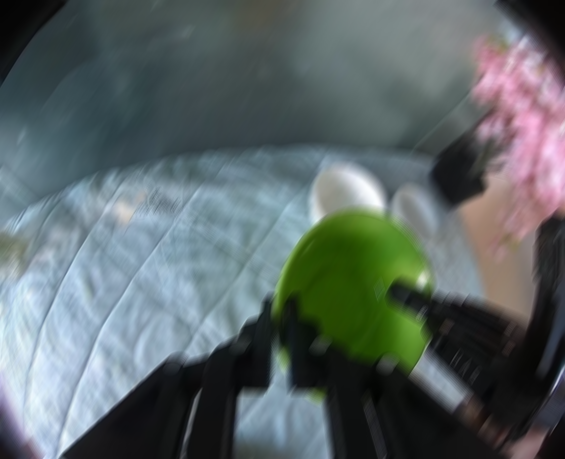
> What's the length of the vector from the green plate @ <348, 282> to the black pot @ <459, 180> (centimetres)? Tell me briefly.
Looks like 41.8 centimetres.
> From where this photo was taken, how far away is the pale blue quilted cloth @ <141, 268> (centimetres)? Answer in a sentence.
That's 21.6 centimetres.
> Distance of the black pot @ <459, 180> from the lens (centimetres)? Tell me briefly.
Around 34.5 centimetres.
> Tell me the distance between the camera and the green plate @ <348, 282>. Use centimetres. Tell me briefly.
About 16.8 centimetres from the camera.
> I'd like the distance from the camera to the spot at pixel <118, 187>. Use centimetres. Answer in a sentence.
I'd say 21.9 centimetres.
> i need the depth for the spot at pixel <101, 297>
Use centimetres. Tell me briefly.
19.1 centimetres.
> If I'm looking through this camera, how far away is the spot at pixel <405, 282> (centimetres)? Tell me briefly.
Roughly 14.9 centimetres from the viewpoint.
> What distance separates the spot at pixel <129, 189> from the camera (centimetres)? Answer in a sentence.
I'd say 22.1 centimetres.
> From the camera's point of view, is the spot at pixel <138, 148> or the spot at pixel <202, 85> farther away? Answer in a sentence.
The spot at pixel <138, 148> lies farther out.
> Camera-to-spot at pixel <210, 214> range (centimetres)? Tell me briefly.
Maybe 24.5 centimetres.
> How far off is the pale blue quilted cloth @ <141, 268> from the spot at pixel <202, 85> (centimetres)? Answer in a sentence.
The distance is about 30.9 centimetres.
